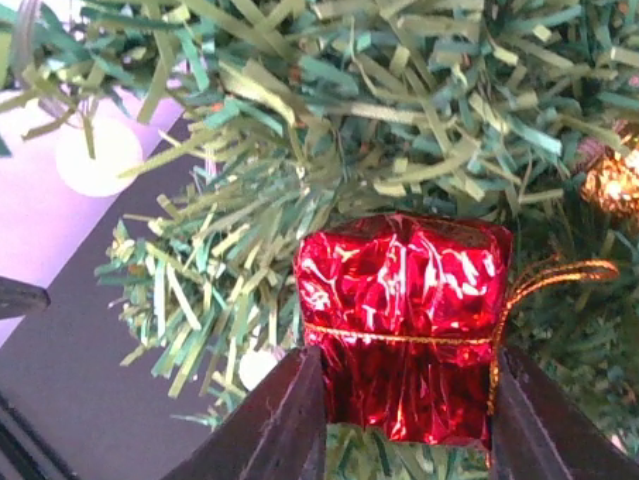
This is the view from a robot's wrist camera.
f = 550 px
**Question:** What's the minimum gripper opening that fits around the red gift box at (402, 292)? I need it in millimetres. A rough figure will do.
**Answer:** 31

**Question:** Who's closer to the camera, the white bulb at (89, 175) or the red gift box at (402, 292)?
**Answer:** red gift box

